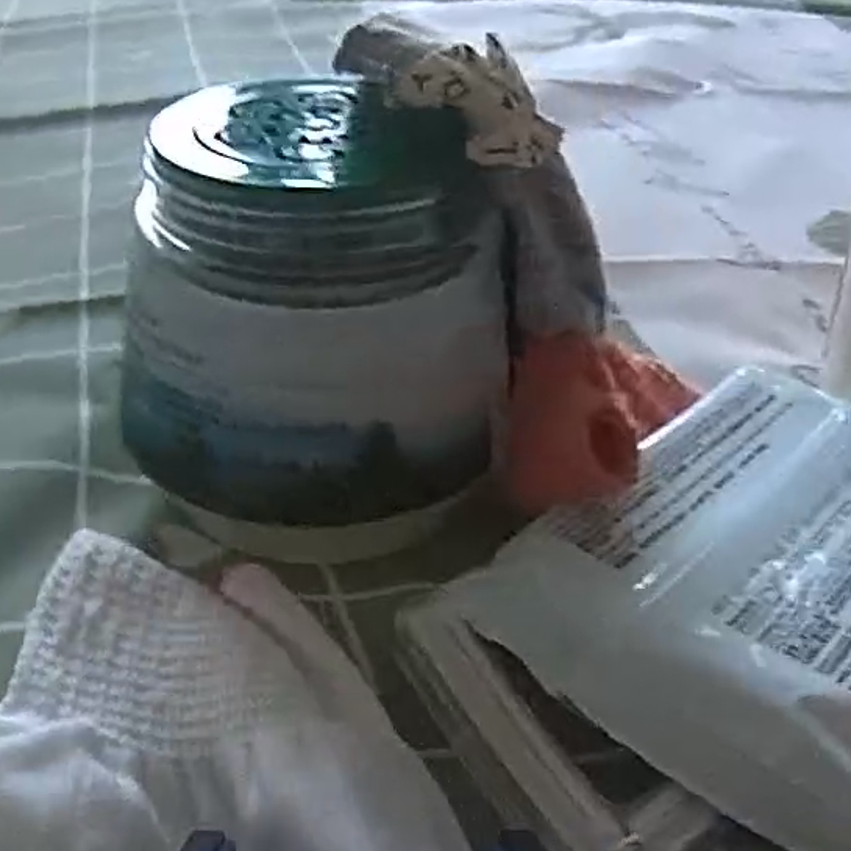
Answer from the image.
I'm wondering whether the green-lidded tin located at 317,275 is less wide than 20 cm. yep
Distance of the green-lidded tin located at 317,275 from the lens? The z-distance from the camera to the green-lidded tin located at 317,275 is 20.5 cm.
Tell me the distance from the viewpoint to the plastic packet located at 769,612. The z-distance from the camera to the plastic packet located at 769,612 is 19.7 cm.
How much distance lies between the green-lidded tin located at 317,275 and the plastic packet located at 769,612, point to point? The plastic packet located at 769,612 lies at a distance from the green-lidded tin located at 317,275 of about 10.0 cm.
